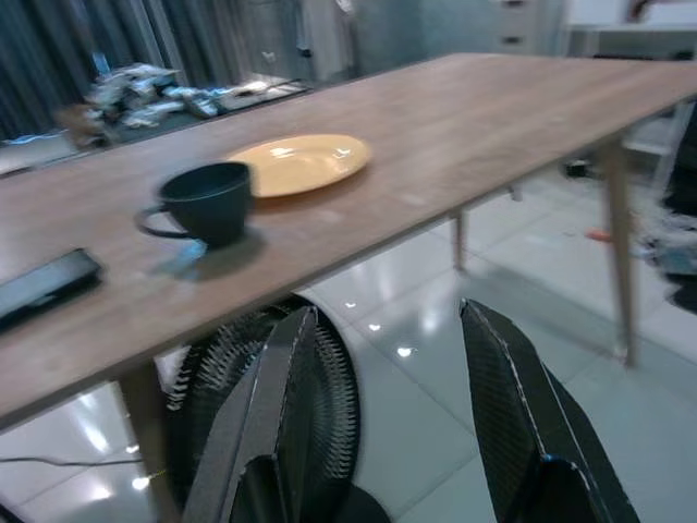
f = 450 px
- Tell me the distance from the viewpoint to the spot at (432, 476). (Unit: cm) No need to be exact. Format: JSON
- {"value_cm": 93}
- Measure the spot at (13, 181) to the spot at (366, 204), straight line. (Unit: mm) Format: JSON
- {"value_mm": 679}
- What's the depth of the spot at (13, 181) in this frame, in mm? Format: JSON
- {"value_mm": 763}
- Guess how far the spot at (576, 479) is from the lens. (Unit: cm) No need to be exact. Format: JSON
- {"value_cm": 6}
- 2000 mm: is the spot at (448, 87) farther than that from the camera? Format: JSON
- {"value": false}
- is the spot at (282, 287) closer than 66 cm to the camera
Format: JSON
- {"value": true}
